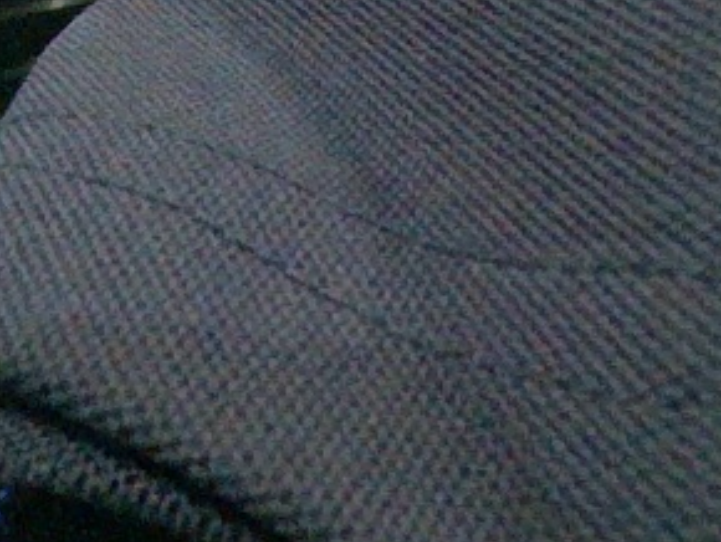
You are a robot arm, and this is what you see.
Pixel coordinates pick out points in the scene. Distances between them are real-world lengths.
The distance from the point at 237,528 to the point at 401,433 is 1.1 cm.
The z-distance from the camera to the point at 401,433 is 6.1 cm.
From the lens, the point at 185,262 is about 6.6 cm away.
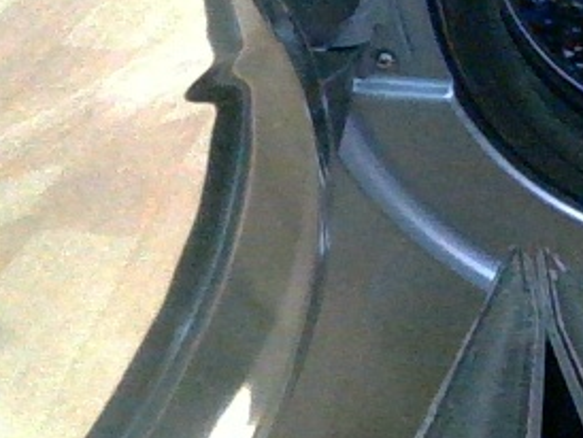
The distance from the point at 292,71 to the point at 567,290 is 15.8 cm.
The z-distance from the camera to the point at 356,164 is 47.4 cm.
From the lens, the point at 567,147 is about 46.7 cm away.
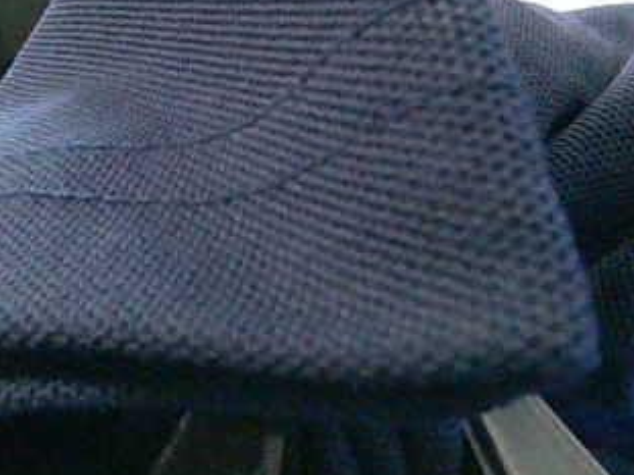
The distance from the point at 522,249 to the point at 137,51 is 4.0 cm.
The z-distance from the camera to the point at 314,447 is 7.4 cm.
From the lens, the point at 255,355 is about 5.6 cm away.
